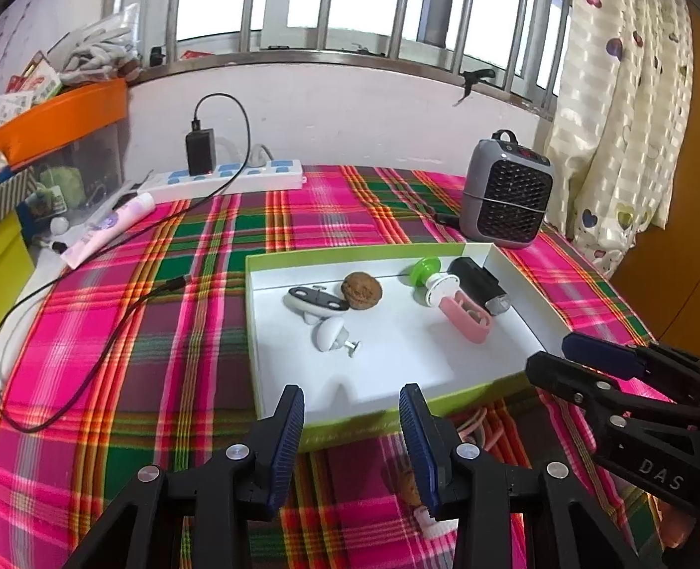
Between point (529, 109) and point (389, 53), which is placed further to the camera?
point (529, 109)

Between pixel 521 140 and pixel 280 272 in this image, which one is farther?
pixel 521 140

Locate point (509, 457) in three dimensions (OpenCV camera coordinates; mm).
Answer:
(104, 109, 155)

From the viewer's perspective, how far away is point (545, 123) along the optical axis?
573 millimetres

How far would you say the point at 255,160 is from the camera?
0.42 metres

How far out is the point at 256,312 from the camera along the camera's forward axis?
0.754 ft

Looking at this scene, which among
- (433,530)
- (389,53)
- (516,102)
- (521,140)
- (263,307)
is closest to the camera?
(433,530)

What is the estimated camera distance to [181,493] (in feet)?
0.19

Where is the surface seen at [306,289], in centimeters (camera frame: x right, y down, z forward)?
(-3.3, 0.4, 23.1)

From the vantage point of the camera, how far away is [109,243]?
29.2 cm

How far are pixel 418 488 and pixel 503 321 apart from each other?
21.8 centimetres

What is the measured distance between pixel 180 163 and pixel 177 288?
0.40 m

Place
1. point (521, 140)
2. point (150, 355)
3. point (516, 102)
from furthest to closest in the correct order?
point (521, 140), point (516, 102), point (150, 355)

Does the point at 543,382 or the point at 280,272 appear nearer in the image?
the point at 543,382

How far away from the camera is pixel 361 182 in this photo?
482 mm

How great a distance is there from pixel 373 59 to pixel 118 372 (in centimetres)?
60.4

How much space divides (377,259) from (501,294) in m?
0.11

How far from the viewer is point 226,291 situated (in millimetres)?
245

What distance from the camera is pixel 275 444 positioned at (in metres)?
0.08

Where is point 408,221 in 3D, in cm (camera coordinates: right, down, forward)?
(7.5, -8.1, 38.3)

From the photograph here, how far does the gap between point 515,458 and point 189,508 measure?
0.19 meters

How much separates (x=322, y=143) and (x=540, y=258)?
1.425 ft

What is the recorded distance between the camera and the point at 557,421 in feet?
0.57
